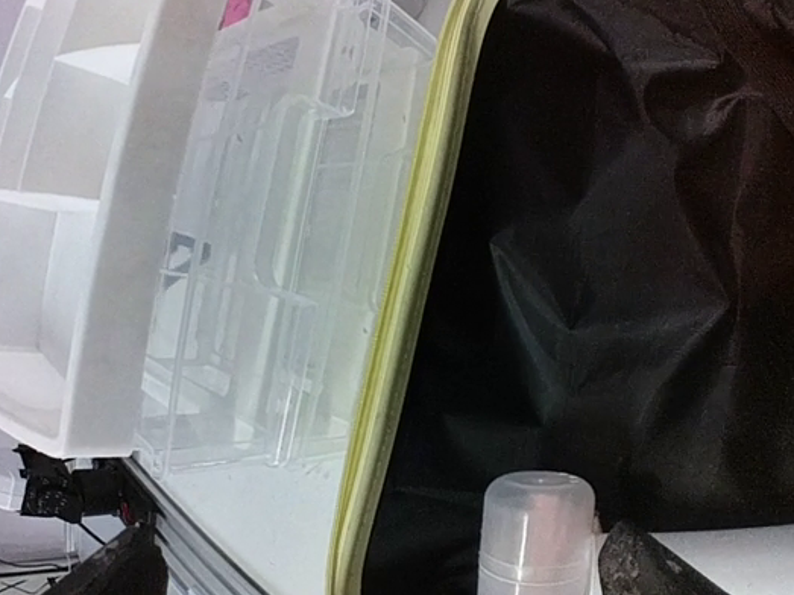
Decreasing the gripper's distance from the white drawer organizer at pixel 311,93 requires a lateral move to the left.
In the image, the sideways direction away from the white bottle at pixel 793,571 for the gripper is left.
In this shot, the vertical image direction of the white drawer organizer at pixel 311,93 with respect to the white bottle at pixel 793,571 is up.
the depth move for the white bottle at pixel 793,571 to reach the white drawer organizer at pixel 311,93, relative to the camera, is farther
